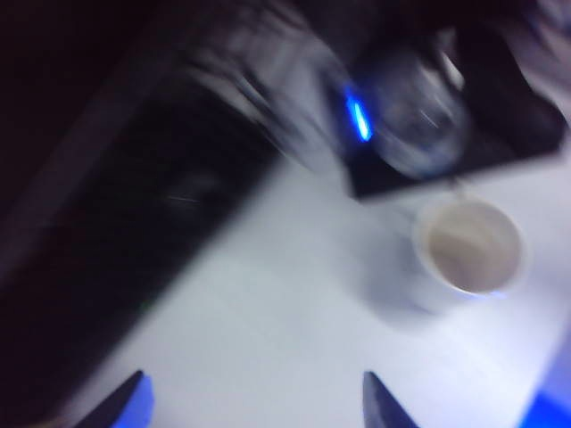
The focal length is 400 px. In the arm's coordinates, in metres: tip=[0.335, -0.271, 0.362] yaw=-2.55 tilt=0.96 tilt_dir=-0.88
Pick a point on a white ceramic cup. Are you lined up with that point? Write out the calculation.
White ceramic cup: at (492, 260)
Where the gripper would land if it went straight down: (329, 403)
Error right in the picture: about 0.150 m
Error up in the picture: about 0.115 m
Picture right, in the arm's axes = (cos(yaw), sin(yaw)) = (cos(-2.55), sin(-2.55)) = (-0.830, -0.558)
Picture up, in the arm's axes = (-sin(yaw), cos(yaw)) = (0.558, -0.830)
Move = error right * picture right + error up * picture up = 0.150 * (-0.830, -0.558) + 0.115 * (0.558, -0.830) = (-0.060, -0.179) m
Goal = tip + move = (0.335, -0.271) + (-0.060, -0.179) = (0.275, -0.450) m
Distance to move = sqrt((-0.060)^2 + (-0.179)^2) = 0.189 m
Lined up (within 0.02 m)? 0.189 >= 0.02, so no
